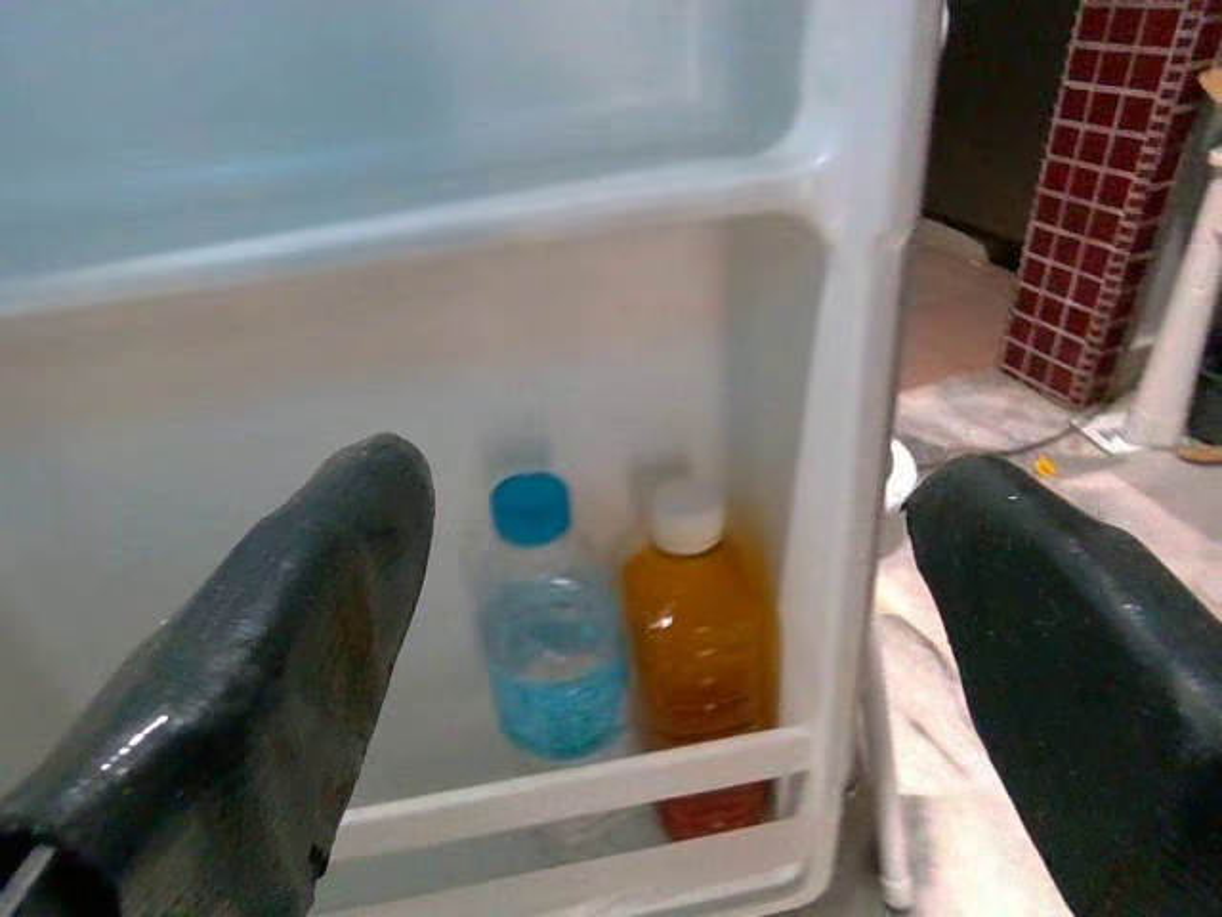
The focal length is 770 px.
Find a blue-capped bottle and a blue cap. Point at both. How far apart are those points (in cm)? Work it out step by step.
Blue-capped bottle: pixel (548, 616), depth ~ 30.6 cm
Blue cap: pixel (531, 516), depth ~ 29.2 cm
Gap in the image plane ~ 4.1 cm
Depth gap = 30.6 - 29.2 = 1.4 cm
Straight-line distance = sqrt(gap in the image plane**2 + depth gap**2) = sqrt(4.1**2 + 1.4**2) = 4.3 cm
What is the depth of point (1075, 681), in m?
0.069
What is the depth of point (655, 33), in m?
0.215
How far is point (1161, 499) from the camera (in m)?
1.013
